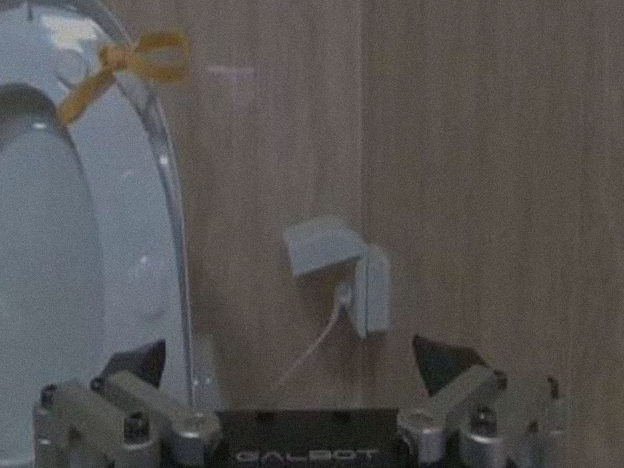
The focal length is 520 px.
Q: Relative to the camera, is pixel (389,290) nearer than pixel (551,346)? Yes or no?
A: no
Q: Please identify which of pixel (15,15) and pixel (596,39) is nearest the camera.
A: pixel (596,39)
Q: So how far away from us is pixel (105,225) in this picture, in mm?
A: 533
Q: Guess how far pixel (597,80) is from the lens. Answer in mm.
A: 371
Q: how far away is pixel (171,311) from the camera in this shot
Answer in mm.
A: 525
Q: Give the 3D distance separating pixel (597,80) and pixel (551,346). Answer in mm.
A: 158
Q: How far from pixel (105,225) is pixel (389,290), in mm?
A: 413
